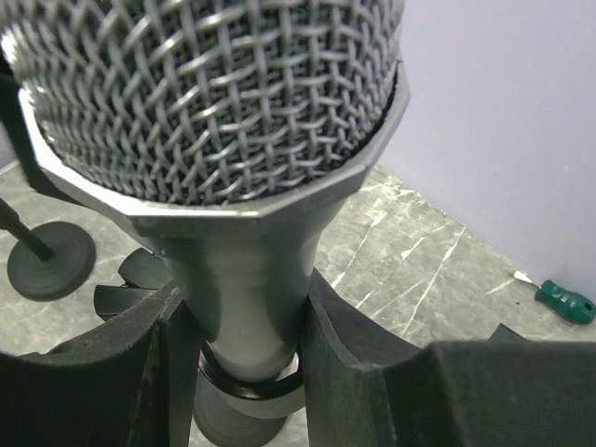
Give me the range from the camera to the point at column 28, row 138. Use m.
Somewhere near 0.159 m.
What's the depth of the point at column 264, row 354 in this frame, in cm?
Depth: 12.1 cm.
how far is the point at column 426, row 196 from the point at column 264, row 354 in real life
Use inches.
That's roughly 20.0 in.
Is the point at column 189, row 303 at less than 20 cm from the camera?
Yep
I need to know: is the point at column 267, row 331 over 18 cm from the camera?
Nope
